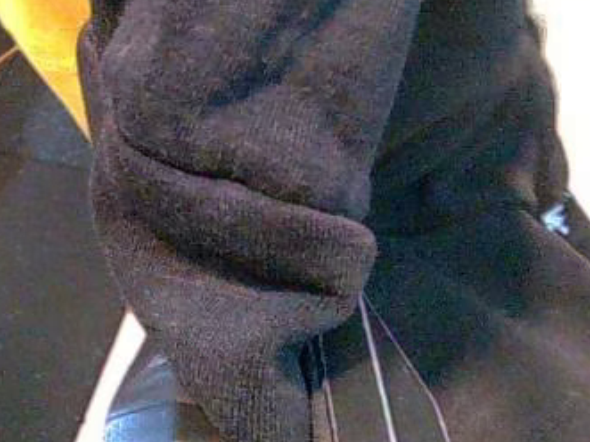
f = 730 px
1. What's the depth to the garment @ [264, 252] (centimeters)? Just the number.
7
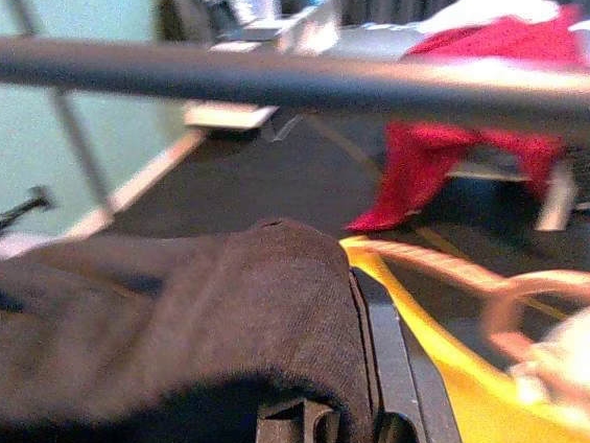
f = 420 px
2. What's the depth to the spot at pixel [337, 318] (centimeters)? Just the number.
7
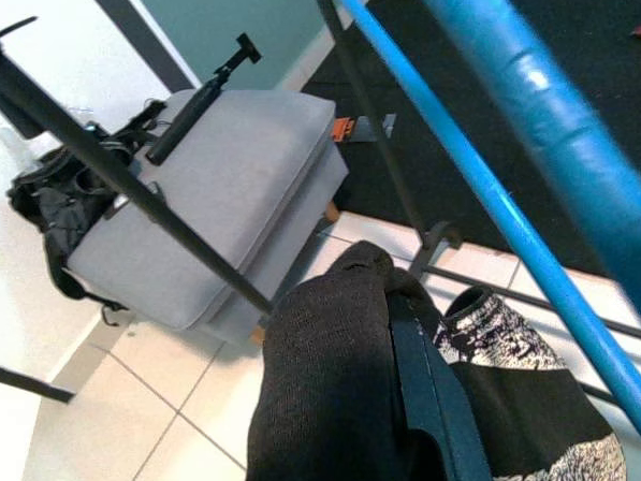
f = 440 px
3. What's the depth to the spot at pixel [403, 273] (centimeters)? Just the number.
13
